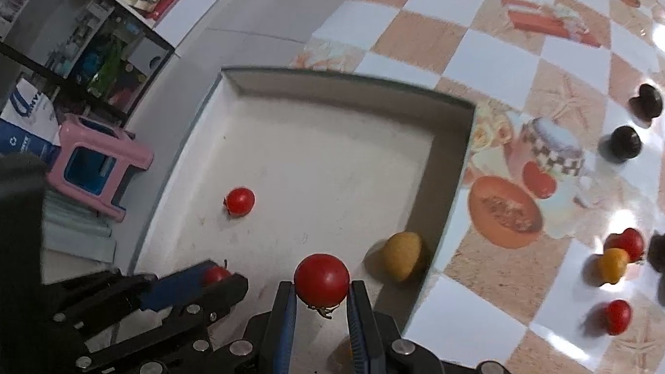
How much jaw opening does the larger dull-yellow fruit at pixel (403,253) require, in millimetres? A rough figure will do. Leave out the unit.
24
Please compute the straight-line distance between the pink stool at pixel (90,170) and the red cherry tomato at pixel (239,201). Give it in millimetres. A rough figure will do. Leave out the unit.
1356
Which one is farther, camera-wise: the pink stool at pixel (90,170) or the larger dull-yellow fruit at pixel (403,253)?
pink stool
